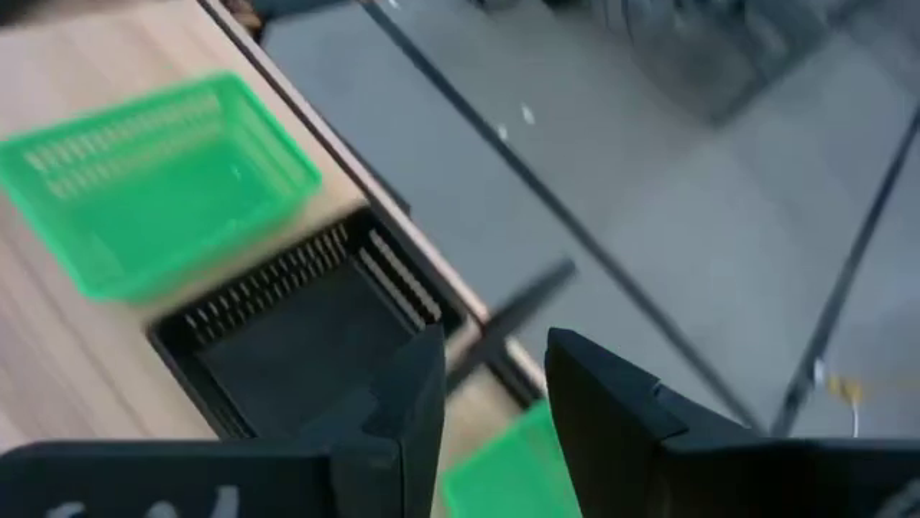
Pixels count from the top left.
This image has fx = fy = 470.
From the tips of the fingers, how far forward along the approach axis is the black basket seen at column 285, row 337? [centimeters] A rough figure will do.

19 centimeters

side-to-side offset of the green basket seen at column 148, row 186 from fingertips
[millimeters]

241 millimeters left

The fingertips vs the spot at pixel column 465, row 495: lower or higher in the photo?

higher

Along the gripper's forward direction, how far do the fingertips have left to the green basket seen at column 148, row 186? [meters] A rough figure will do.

0.24 meters

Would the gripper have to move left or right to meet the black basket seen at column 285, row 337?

left

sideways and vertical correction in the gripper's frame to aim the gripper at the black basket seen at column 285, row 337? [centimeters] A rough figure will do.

13 centimeters left / 11 centimeters down

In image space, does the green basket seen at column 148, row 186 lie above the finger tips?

yes

